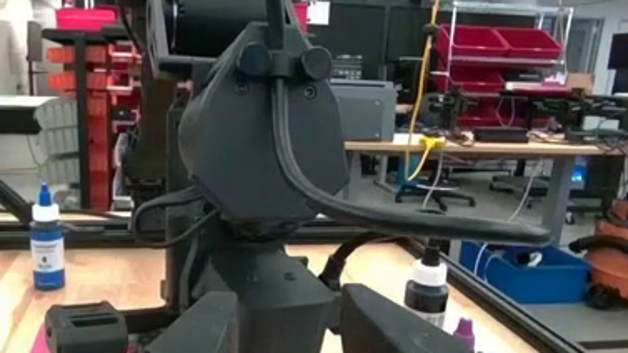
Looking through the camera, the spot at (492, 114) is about 3.531 m away.
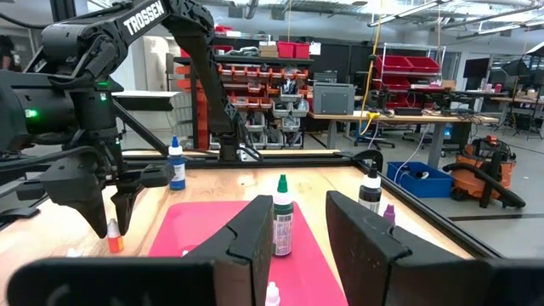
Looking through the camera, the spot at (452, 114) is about 2.586 m away.
